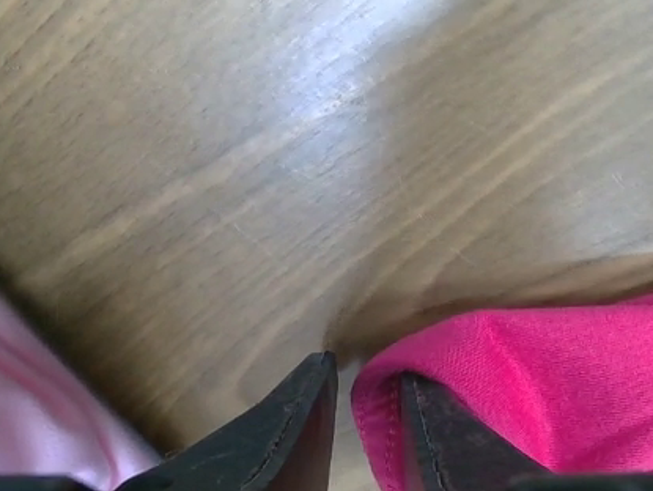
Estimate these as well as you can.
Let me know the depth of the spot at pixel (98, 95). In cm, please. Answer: About 13.9 cm.
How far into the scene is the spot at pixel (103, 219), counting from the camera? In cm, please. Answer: I'd say 15.2 cm.
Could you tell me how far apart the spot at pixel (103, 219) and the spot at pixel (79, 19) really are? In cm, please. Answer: Looks like 4.4 cm.
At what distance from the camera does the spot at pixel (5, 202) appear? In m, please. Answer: Its depth is about 0.157 m.
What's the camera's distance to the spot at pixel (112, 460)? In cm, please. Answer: Depth: 15.5 cm.
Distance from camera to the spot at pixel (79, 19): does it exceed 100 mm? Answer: Yes.
